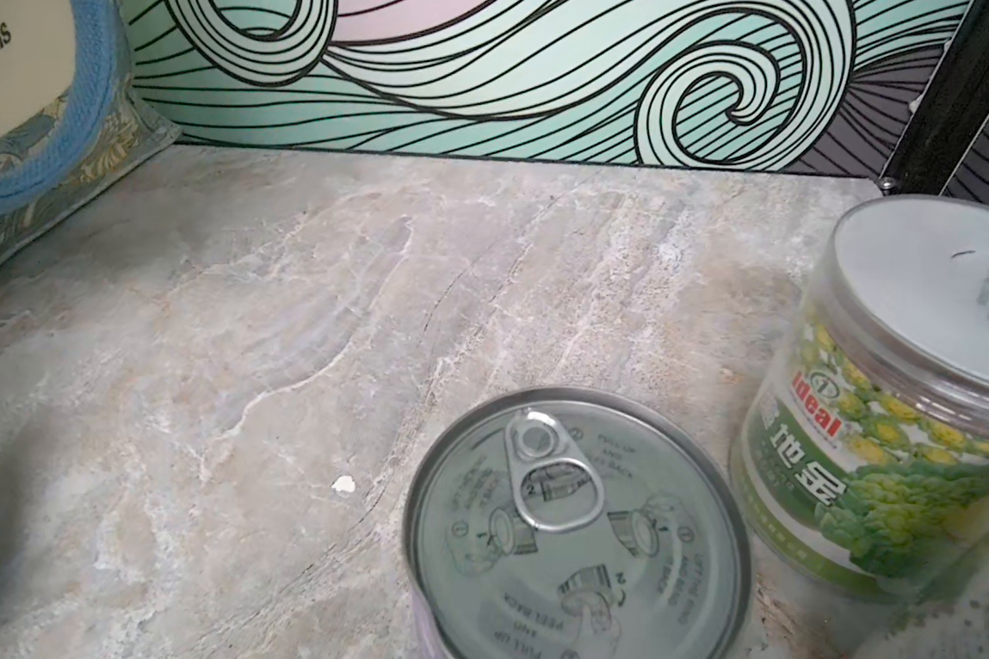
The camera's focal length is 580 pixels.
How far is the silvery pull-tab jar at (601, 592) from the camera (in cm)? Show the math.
Physical size: about 7.1 cm
Edge pixels: (416, 620), (750, 571)
Apparent size = sqrt((750 - 416)^2 + (620 - 571)^2) = 338 px
Distance from the camera = focal length * physical size / apparent size = 580 * 7.1 / 338 = 12.2 cm
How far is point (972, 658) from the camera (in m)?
0.125
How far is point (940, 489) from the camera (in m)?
0.164
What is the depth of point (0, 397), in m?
0.240
